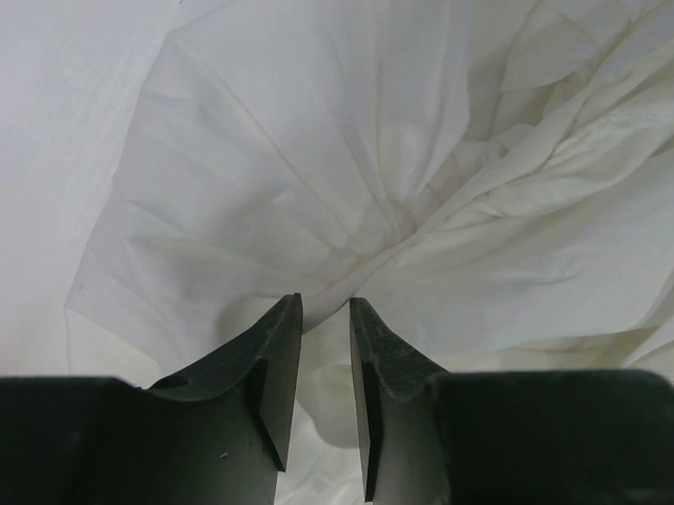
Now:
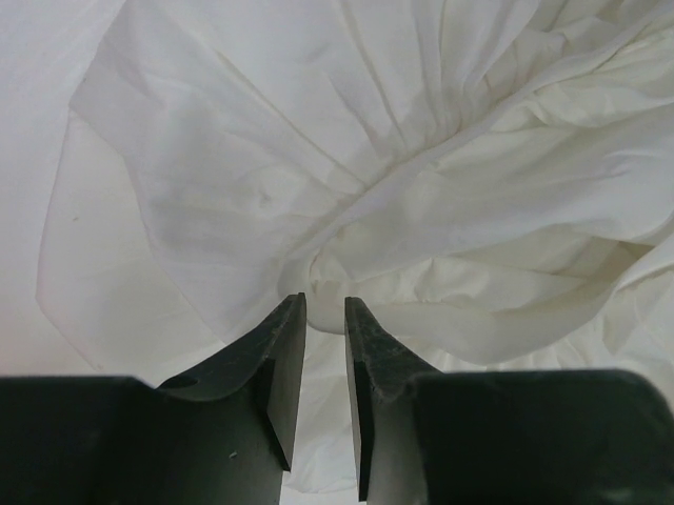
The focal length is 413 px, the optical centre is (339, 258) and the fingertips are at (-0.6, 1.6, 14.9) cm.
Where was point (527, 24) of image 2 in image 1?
[461, 138]
